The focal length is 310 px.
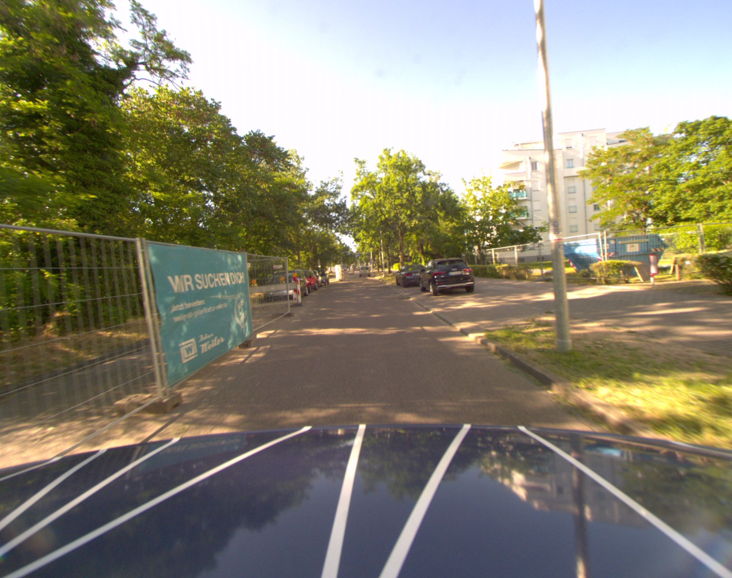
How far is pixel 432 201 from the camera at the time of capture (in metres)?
24.3

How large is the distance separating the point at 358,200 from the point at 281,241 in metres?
8.85

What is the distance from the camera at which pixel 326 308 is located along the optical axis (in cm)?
1279

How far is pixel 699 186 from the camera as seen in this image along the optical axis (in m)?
21.0

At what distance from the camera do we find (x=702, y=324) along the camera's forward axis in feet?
19.5

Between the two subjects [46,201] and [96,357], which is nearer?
[46,201]

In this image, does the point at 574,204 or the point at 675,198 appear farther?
the point at 574,204

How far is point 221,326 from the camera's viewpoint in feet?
17.2

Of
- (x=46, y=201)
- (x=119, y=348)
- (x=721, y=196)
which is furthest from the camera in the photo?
(x=721, y=196)

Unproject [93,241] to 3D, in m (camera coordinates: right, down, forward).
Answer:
(-7.40, -1.30, 8.24)

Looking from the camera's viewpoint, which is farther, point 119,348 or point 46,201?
point 119,348

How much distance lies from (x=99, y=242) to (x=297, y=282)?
6.70m

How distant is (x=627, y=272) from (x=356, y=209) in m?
26.1

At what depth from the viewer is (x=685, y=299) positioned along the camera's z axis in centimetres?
823

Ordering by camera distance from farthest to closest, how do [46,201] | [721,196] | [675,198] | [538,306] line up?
[675,198] → [721,196] → [538,306] → [46,201]

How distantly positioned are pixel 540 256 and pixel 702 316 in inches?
1640

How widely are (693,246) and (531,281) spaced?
19.9 ft

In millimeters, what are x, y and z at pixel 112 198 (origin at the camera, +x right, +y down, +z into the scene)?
(-7972, -2864, 9482)

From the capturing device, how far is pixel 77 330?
858 cm

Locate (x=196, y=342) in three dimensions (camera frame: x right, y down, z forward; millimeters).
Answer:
(-2435, 760, 4463)

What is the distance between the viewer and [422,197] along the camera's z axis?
74.7 feet

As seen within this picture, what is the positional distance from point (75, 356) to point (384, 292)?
1409 cm

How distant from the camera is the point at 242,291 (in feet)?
21.6
